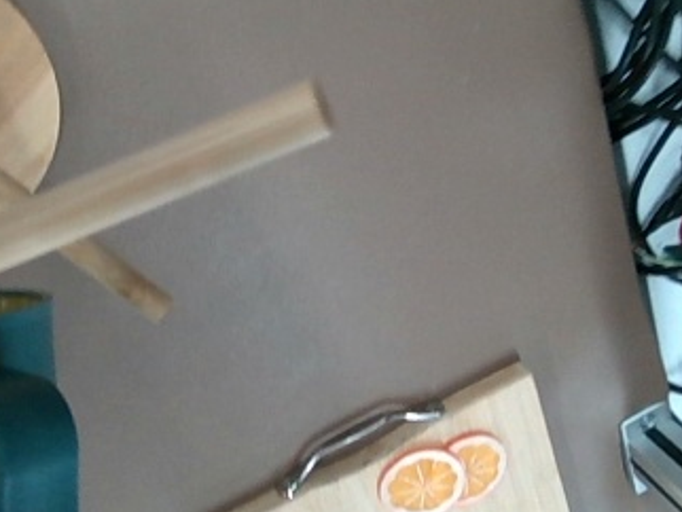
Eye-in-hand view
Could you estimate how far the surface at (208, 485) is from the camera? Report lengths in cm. 50.3 cm.
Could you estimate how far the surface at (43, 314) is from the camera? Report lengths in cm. 19.0 cm.
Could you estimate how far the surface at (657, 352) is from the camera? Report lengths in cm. 58.9 cm.
